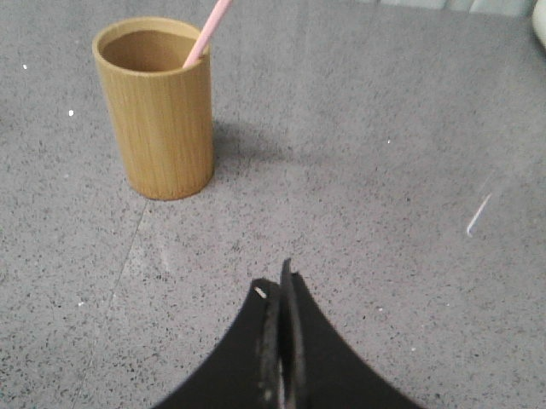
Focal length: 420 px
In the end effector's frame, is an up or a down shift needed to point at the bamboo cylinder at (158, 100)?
up
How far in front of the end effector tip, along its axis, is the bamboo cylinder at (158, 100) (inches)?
7.9 in
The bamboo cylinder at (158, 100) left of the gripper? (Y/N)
Y
